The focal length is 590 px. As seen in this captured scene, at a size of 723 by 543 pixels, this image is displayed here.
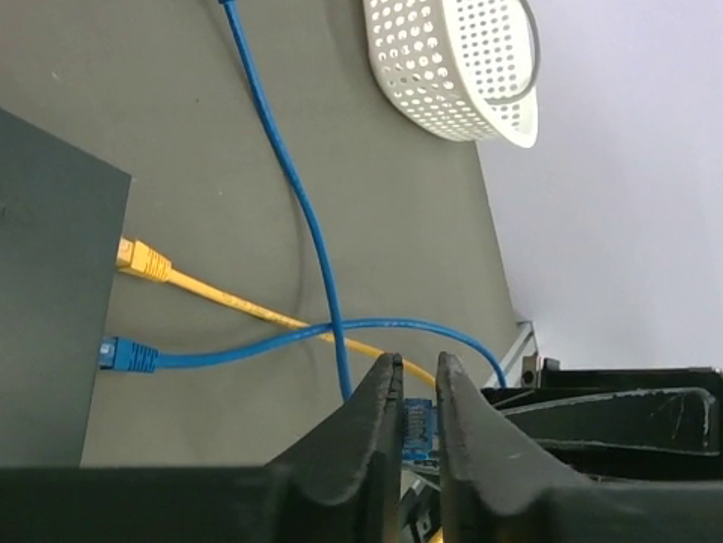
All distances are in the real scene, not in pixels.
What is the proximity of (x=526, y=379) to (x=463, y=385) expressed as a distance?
0.509 feet

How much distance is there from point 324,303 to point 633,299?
0.461 meters

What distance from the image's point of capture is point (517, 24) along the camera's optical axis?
643mm

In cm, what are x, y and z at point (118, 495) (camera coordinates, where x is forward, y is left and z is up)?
(3.5, 1.4, -1.3)

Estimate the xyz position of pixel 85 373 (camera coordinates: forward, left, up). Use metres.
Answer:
(0.226, 0.102, -0.038)

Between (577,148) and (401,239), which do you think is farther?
(577,148)

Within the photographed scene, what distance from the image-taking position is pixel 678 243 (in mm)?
649

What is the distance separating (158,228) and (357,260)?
0.177 meters

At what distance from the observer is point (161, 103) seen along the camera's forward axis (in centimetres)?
30.9

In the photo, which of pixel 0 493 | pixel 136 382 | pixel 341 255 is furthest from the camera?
pixel 341 255

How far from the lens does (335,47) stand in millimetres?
461

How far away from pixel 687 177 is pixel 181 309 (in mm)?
573

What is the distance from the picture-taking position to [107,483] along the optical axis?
1.39 inches

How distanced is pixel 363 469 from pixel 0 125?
0.654ft

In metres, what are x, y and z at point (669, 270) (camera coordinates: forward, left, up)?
(0.661, -0.362, 0.001)

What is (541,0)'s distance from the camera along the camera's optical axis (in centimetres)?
66.3

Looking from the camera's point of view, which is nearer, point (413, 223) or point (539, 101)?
point (413, 223)

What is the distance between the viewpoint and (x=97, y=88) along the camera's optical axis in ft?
0.914

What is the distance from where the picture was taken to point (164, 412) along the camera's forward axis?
28.2cm

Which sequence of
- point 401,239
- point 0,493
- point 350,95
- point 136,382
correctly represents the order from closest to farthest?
point 0,493, point 136,382, point 350,95, point 401,239

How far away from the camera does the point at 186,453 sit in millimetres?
288

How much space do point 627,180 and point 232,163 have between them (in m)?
0.497

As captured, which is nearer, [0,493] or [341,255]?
[0,493]
